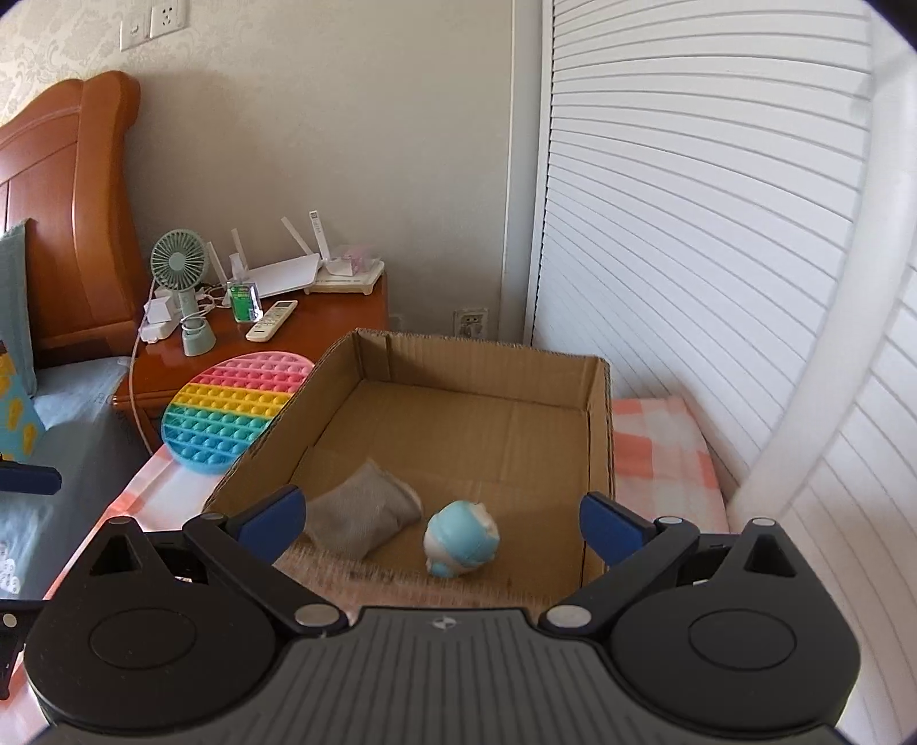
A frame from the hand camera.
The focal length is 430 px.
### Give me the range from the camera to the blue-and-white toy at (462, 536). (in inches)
9.7 in

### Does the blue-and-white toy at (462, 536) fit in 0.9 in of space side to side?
no

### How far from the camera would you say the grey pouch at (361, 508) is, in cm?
29.3 cm

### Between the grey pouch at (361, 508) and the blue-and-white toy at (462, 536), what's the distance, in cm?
8.4 cm

